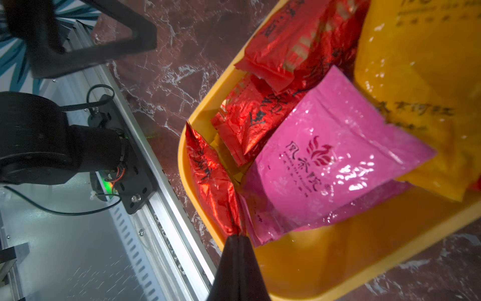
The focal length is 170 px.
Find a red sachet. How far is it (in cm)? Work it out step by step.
Position in the image: (218, 196)
Edge pixels: (195, 186), (227, 173)
Size in the image = √((227 - 195)² + (186 - 173)²) = 35 px
True size ≈ 2.4 cm
Distance from the camera = focal length · true size / size in the image = 170 · 2.4 / 35 = 11.7 cm
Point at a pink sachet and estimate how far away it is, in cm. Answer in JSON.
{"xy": [333, 153], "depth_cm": 8.5}
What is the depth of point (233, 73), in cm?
14.2
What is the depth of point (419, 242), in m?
0.091
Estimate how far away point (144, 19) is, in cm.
11.5
